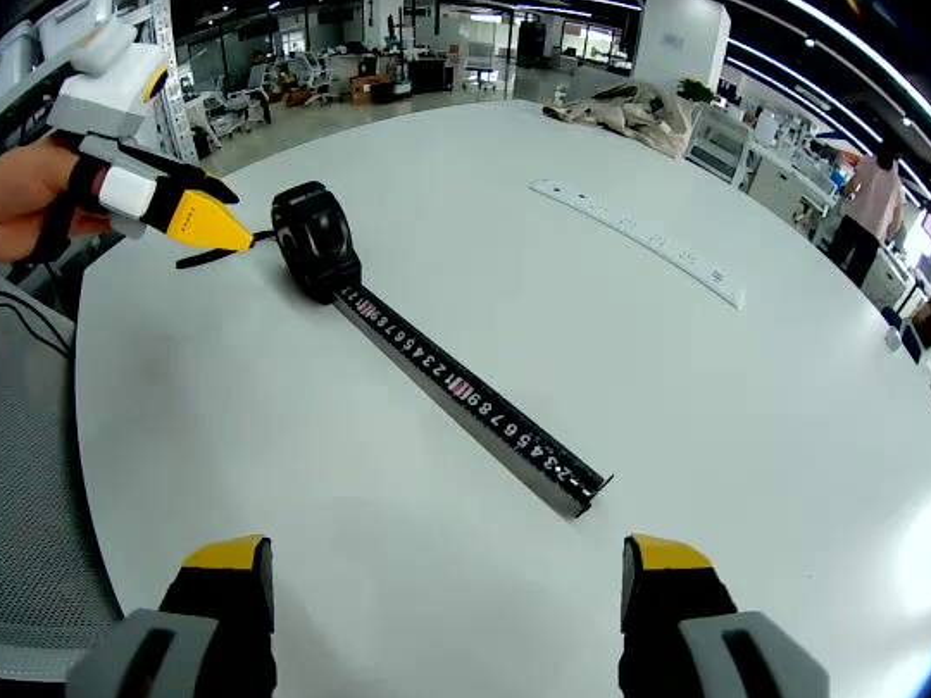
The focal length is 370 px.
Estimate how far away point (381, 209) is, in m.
0.38
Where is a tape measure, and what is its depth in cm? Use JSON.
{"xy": [307, 216], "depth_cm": 23.2}
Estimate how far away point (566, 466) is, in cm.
18.7
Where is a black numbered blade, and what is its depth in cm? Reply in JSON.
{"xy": [530, 452], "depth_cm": 19.4}
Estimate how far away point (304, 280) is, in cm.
27.3
